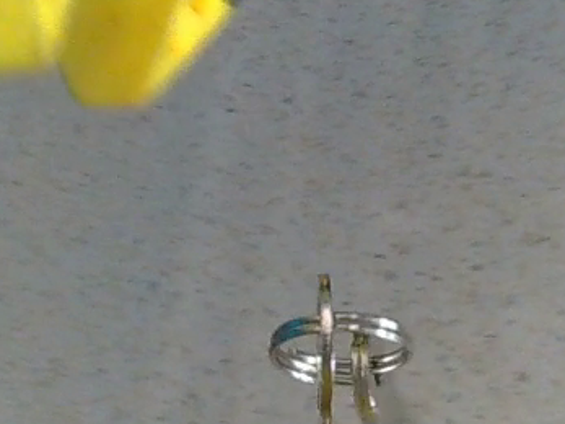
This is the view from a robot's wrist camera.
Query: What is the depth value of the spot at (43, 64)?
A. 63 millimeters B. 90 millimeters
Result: B.
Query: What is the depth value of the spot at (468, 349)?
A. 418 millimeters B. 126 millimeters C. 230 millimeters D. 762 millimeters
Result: C.
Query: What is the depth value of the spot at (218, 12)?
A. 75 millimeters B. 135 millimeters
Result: B.
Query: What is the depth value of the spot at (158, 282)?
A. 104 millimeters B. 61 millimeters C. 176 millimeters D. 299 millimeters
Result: D.
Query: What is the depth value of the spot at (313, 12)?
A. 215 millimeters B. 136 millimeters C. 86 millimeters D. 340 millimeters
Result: D.
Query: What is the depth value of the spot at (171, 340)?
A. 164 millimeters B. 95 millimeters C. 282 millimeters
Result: C.
